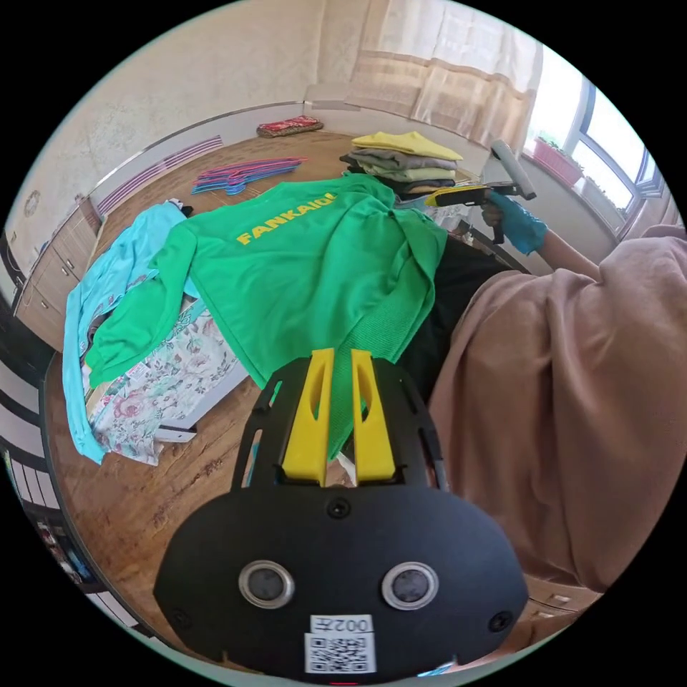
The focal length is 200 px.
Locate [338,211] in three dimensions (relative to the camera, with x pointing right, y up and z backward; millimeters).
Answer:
(-26, 390, -492)

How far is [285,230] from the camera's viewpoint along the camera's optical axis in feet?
1.471

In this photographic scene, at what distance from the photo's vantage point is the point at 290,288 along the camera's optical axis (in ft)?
1.089

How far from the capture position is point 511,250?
1.386m

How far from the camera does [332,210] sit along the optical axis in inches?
19.62

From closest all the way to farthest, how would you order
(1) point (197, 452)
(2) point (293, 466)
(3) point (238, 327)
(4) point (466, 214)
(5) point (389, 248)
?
1. (2) point (293, 466)
2. (3) point (238, 327)
3. (5) point (389, 248)
4. (1) point (197, 452)
5. (4) point (466, 214)

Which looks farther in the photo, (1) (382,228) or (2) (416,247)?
(1) (382,228)

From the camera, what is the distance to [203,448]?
0.743 m

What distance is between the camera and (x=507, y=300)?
0.177 metres

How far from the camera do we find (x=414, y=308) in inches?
10.00

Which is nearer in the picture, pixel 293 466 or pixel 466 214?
pixel 293 466

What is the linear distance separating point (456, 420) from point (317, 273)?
33.2 cm

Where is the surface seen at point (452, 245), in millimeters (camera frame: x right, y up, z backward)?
(206, 206, -335)

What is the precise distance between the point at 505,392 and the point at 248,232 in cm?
60.7

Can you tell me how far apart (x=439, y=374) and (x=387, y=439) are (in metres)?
0.150

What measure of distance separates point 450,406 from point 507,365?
68 millimetres

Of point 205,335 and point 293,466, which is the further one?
point 205,335

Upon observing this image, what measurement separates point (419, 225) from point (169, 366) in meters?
0.679

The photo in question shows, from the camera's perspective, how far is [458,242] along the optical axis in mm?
341

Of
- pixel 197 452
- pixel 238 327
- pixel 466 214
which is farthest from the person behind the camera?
pixel 466 214

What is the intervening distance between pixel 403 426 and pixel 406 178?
2.439 ft

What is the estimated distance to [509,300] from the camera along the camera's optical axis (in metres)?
0.175

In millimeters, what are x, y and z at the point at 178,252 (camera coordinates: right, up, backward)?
(-374, 215, -320)
